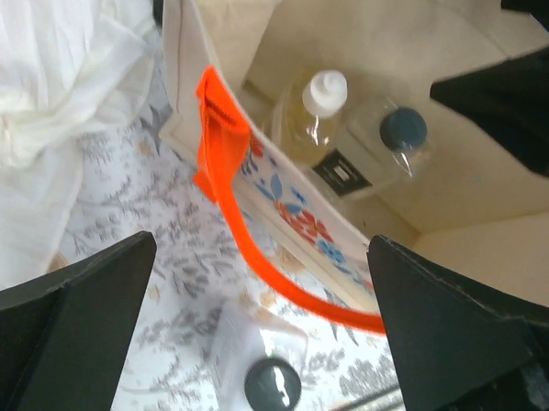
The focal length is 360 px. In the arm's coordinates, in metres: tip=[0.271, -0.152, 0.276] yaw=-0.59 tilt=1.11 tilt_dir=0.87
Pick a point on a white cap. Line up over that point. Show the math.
White cap: at (325, 92)
Where the gripper would land: (208, 264)
Offset right in the picture: about 0.067 m
Offset up in the picture: about 0.119 m
Picture right, in the arm's axes = (cos(yaw), sin(yaw)) = (cos(-0.59), sin(-0.59)) = (0.831, -0.556)
Picture up, in the arm's axes = (-sin(yaw), cos(yaw)) = (0.556, 0.831)
Move = offset right * picture right + offset up * picture up = 0.067 * (0.831, -0.556) + 0.119 * (0.556, 0.831) = (0.122, 0.062) m
Goal = tip + move = (0.271, -0.152) + (0.122, 0.062) = (0.393, -0.090) m
Distance to move = sqrt(0.122^2 + 0.062^2) = 0.137 m
Lined up to begin with (within 0.02 m)? 0.137 >= 0.02, so no
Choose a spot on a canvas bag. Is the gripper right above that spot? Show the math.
Canvas bag: at (401, 32)
Where the gripper would land: (208, 264)
Offset right in the picture: about 0.131 m
Offset up in the picture: about 0.176 m
Picture right, in the arm's axes = (cos(yaw), sin(yaw)) = (cos(-0.59), sin(-0.59)) = (0.831, -0.556)
Picture up, in the arm's axes = (-sin(yaw), cos(yaw)) = (0.556, 0.831)
Move = offset right * picture right + offset up * picture up = 0.131 * (0.831, -0.556) + 0.176 * (0.556, 0.831) = (0.207, 0.073) m
Goal = tip + move = (0.271, -0.152) + (0.207, 0.073) = (0.478, -0.079) m
Distance to move = sqrt(0.207^2 + 0.073^2) = 0.219 m
Lined up (within 0.02 m)? 0.219 >= 0.02, so no
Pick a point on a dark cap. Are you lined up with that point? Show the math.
Dark cap: at (273, 383)
Where the gripper would land: (208, 264)
Offset right in the picture: about 0.030 m
Offset up in the picture: about -0.080 m
Picture right, in the arm's axes = (cos(yaw), sin(yaw)) = (cos(-0.59), sin(-0.59)) = (0.831, -0.556)
Picture up, in the arm's axes = (-sin(yaw), cos(yaw)) = (0.556, 0.831)
Move = offset right * picture right + offset up * picture up = 0.030 * (0.831, -0.556) + (-0.080) * (0.556, 0.831) = (-0.020, -0.083) m
Goal = tip + move = (0.271, -0.152) + (-0.020, -0.083) = (0.251, -0.235) m
Distance to move = sqrt((-0.020)^2 + (-0.083)^2) = 0.085 m
Lined up (within 0.02 m)? 0.085 >= 0.02, so no
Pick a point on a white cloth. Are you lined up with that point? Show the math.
White cloth: at (62, 55)
Where the gripper would land: (208, 264)
Offset right in the picture: about -0.165 m
Offset up in the picture: about 0.212 m
Picture right, in the arm's axes = (cos(yaw), sin(yaw)) = (cos(-0.59), sin(-0.59)) = (0.831, -0.556)
Picture up, in the arm's axes = (-sin(yaw), cos(yaw)) = (0.556, 0.831)
Move = offset right * picture right + offset up * picture up = -0.165 * (0.831, -0.556) + 0.212 * (0.556, 0.831) = (-0.019, 0.268) m
Goal = tip + move = (0.271, -0.152) + (-0.019, 0.268) = (0.252, 0.116) m
Distance to move = sqrt((-0.019)^2 + 0.268^2) = 0.269 m
Lined up (within 0.02 m)? 0.269 >= 0.02, so no
